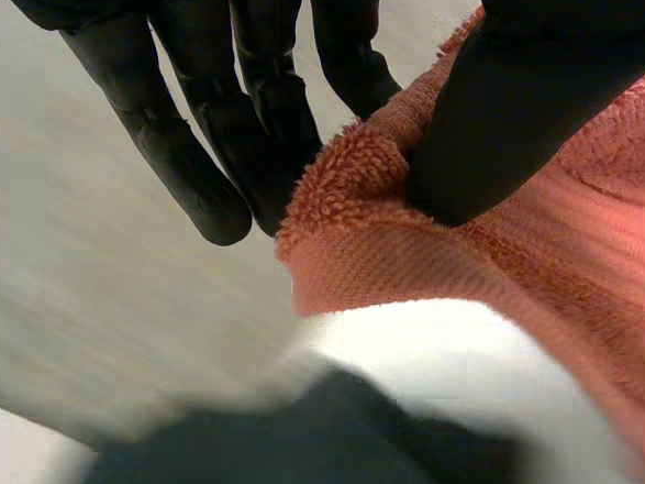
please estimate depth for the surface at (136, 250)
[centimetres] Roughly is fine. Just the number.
52
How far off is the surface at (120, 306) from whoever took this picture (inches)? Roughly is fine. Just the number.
20
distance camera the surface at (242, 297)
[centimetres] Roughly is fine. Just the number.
57
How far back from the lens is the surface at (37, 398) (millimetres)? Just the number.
497
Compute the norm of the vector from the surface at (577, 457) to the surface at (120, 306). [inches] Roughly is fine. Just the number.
19
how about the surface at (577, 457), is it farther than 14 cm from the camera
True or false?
True.
